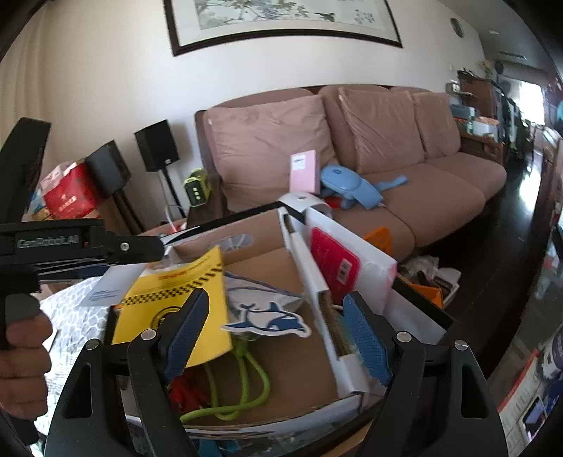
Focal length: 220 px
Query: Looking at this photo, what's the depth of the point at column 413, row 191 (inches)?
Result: The point at column 413, row 191 sits about 30.2 inches away.
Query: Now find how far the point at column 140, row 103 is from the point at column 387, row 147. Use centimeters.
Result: Around 136.6 centimeters.
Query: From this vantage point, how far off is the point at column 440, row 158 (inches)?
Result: Somewhere near 42.8 inches.
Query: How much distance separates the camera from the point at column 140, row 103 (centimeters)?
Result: Close to 84.9 centimeters.
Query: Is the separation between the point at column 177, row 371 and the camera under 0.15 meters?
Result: Yes.
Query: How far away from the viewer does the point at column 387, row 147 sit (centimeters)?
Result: 99.4 centimeters or so.
